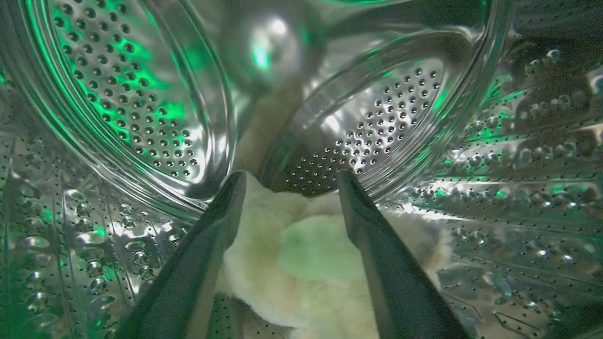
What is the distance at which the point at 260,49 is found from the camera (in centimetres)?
26.1

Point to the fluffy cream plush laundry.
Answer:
(301, 263)

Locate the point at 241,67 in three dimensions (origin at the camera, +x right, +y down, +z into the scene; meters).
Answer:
(-0.063, -0.111, 0.262)

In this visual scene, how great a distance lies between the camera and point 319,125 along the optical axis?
1.058 ft

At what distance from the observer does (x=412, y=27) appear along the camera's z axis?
27.4 cm

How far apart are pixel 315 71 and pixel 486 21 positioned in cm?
22.0

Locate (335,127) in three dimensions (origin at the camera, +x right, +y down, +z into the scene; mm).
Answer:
(54, -52, 327)

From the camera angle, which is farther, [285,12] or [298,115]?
[298,115]

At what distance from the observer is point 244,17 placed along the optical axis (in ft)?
0.802

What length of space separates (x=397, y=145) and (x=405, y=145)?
0.45 inches

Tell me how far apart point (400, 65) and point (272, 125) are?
0.186m

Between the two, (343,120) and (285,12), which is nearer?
(285,12)

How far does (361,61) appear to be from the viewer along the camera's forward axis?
0.289 metres

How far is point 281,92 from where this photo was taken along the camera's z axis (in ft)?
0.957

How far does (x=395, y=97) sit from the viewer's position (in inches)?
12.48

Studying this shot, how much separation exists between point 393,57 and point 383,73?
2.2cm

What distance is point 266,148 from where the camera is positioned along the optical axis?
31.3cm
